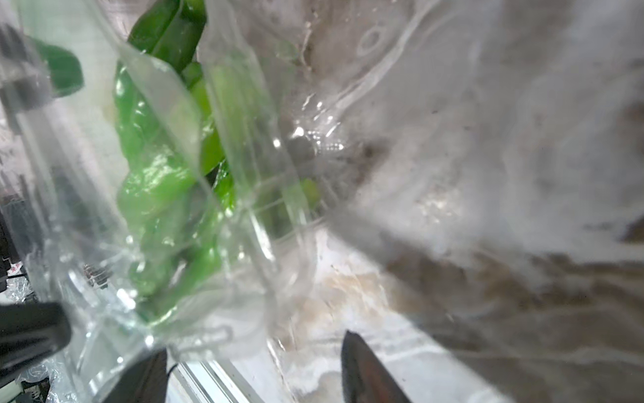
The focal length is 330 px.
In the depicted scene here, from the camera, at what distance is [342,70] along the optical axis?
9.8 centimetres

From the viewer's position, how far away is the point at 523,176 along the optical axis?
0.08 metres

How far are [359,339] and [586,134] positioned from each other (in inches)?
2.58

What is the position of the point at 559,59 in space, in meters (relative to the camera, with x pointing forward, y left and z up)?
(0.073, -0.045, 0.026)

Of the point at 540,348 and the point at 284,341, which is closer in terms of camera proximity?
the point at 540,348

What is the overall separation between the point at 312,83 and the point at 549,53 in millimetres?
57

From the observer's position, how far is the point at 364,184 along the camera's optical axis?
0.11 meters

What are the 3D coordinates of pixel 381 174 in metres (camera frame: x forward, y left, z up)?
(0.102, -0.016, 0.008)

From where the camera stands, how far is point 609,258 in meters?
0.08

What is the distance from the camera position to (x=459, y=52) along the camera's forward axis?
81 millimetres

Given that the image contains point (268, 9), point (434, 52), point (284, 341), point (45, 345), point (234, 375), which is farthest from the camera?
point (234, 375)

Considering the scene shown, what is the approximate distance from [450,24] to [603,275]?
2.28 inches

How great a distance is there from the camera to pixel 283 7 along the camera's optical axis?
0.10 meters

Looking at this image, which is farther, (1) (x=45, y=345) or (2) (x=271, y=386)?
(2) (x=271, y=386)

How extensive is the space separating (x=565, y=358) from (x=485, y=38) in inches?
2.75

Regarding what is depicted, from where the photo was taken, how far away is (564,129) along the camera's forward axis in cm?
7.7

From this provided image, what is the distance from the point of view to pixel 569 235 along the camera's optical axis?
8.3 cm

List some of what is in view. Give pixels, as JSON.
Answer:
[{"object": "peppers", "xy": [156, 166]}]
